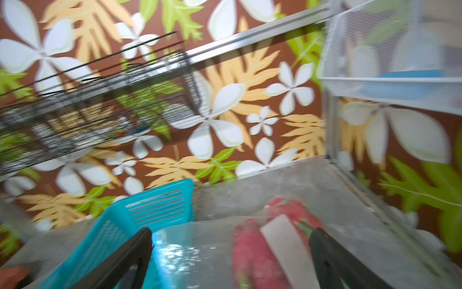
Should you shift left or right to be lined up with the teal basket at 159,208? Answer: Left
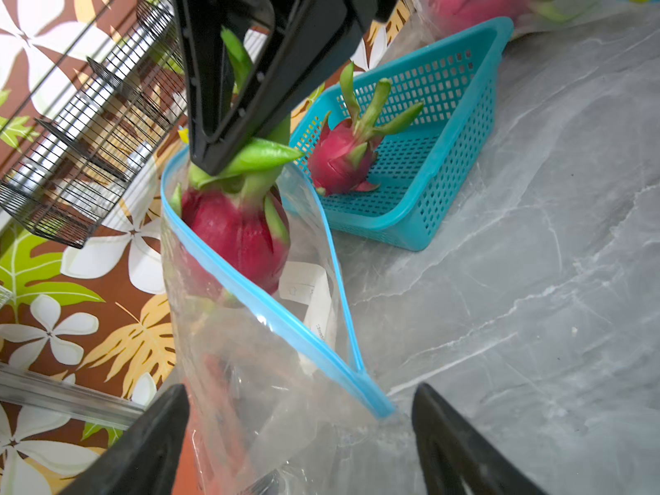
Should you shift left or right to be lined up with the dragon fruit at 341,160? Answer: Right
